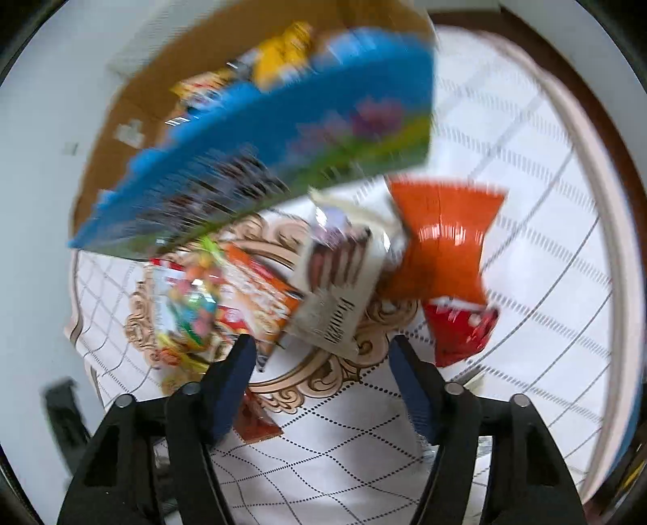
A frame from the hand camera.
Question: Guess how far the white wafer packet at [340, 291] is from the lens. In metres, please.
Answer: 0.198 metres

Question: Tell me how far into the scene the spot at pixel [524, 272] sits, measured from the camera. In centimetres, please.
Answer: 14.9 centimetres

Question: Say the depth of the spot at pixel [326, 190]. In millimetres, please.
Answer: 196 millimetres

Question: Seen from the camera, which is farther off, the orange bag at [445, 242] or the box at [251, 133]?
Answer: the orange bag

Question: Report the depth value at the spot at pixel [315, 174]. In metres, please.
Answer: 0.166 metres

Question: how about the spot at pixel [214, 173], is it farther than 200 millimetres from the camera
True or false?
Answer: false

